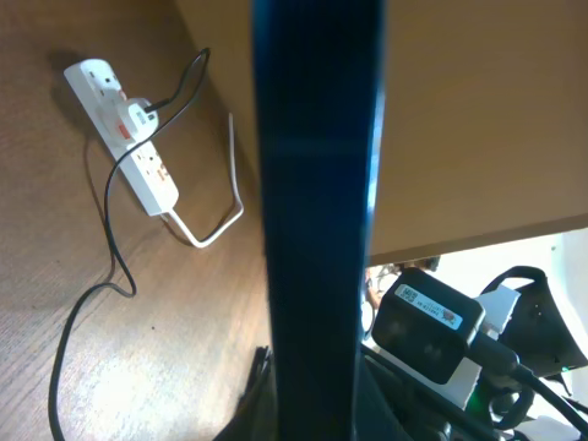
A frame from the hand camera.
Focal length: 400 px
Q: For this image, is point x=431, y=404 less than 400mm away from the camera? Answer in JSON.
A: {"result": true}
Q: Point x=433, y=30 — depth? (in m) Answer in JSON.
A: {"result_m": 0.731}
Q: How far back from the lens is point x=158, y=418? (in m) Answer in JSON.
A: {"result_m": 0.485}
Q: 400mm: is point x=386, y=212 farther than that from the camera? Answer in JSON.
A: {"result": true}
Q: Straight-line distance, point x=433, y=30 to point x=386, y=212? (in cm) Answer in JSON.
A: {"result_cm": 40.8}
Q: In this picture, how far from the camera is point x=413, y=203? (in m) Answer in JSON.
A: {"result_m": 0.925}
